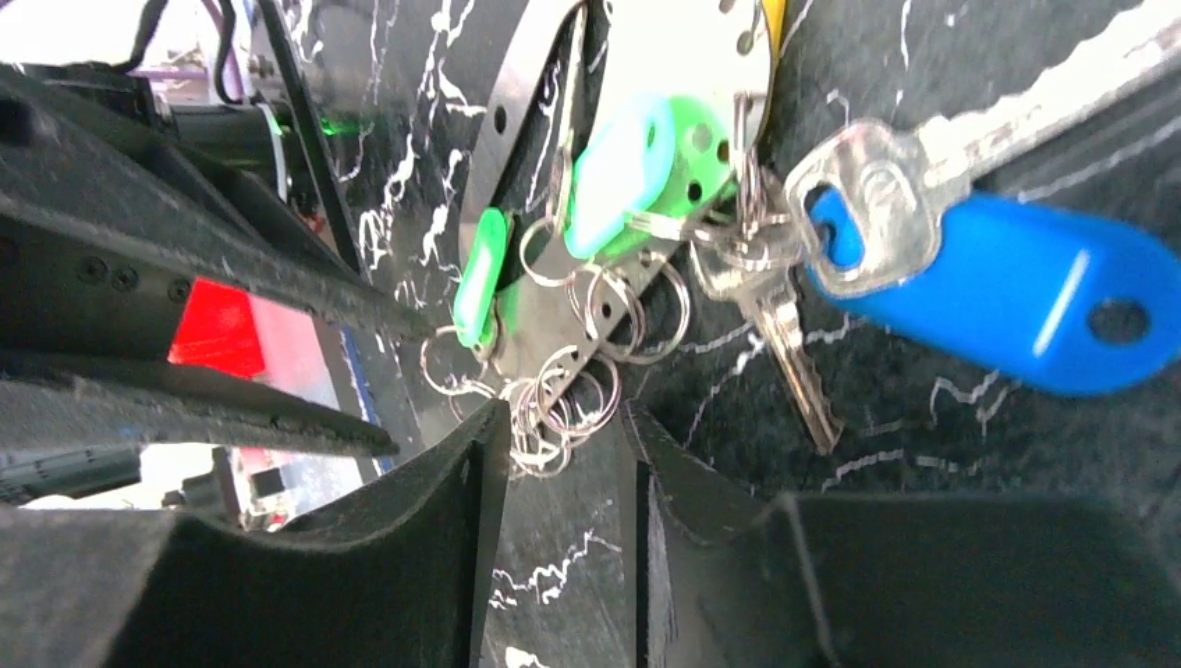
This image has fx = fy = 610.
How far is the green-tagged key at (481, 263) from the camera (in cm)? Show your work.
Physical span: about 4.6 cm
Edge pixels: (469, 347), (490, 209)
Span in pixels = sqrt((490 - 469)^2 + (347 - 209)^2) = 140 px
Distance from the camera = focal length * physical span / span in pixels = 610 * 4.6 / 140 = 20.0 cm
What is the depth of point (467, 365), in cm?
22.7
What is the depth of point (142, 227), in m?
0.11
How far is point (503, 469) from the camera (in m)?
0.14
